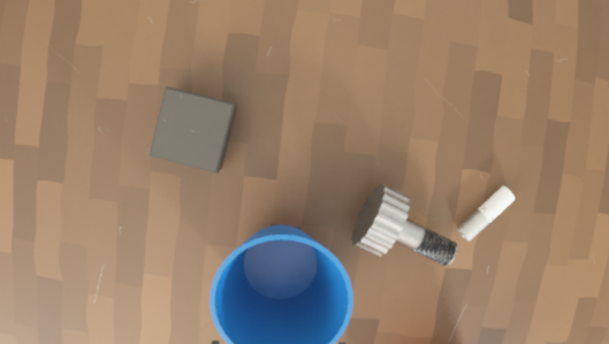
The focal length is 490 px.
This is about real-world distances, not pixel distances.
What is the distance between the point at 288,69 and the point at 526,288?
268 millimetres

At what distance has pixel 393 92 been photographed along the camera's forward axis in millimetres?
356

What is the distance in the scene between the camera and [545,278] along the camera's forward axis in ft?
1.26

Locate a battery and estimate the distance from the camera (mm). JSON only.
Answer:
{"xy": [486, 213], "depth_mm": 358}

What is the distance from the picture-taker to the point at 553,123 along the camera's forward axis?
1.203 ft

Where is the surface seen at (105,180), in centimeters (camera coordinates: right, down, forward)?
(-15.1, 0.6, 35.1)

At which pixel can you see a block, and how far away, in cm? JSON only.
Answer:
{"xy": [193, 129], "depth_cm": 31.7}

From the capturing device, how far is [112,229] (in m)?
0.35

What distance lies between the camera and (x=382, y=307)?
376 millimetres

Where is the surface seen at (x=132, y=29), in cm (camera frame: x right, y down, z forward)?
(-12.7, -10.7, 33.8)

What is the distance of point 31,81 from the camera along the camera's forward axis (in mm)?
337

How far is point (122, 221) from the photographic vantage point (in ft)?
1.17

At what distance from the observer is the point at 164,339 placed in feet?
1.21

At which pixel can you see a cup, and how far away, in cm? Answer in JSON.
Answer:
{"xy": [281, 298], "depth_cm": 36.6}

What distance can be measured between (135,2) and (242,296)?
0.23 meters

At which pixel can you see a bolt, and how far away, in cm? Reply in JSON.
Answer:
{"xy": [388, 226], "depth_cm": 32.0}
